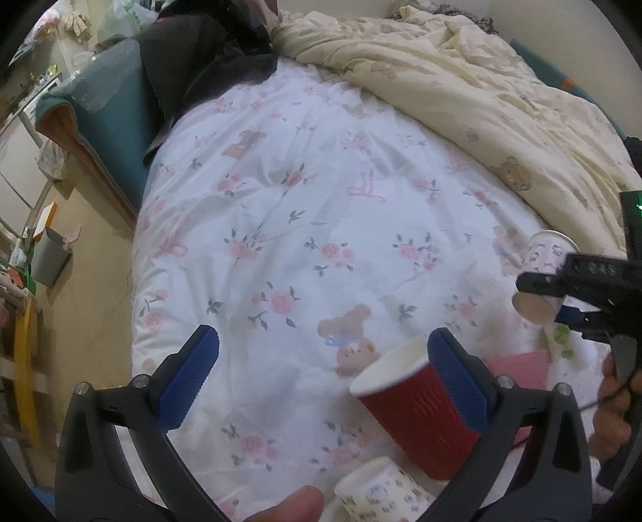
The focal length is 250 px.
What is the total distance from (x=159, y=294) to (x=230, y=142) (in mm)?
227

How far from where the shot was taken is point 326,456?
163 millimetres

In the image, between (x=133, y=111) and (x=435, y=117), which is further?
(x=435, y=117)

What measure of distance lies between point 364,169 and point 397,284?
0.160 m

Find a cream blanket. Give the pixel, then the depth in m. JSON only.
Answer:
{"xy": [462, 80], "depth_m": 0.336}

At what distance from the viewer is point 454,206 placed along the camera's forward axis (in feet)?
0.962

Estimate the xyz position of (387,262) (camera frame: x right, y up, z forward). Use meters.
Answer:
(0.068, -0.005, 0.253)

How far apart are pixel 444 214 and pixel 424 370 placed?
0.721ft

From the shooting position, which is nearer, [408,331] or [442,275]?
[408,331]

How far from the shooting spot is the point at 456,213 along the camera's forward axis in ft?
0.946

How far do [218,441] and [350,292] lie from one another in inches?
7.43

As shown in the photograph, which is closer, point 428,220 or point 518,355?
point 518,355

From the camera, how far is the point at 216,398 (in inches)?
6.88

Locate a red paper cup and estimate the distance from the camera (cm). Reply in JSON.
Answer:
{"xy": [413, 410], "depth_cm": 13.2}

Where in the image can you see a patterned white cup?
[381, 494]

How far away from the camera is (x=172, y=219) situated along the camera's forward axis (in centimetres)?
23.8

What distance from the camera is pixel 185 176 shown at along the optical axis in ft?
0.875

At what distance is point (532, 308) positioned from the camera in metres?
0.166

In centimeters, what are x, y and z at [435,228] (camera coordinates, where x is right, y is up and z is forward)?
(13.7, 3.6, 27.7)

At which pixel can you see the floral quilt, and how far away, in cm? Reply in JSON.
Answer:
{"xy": [301, 221], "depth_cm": 26.4}

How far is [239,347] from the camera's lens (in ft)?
0.661
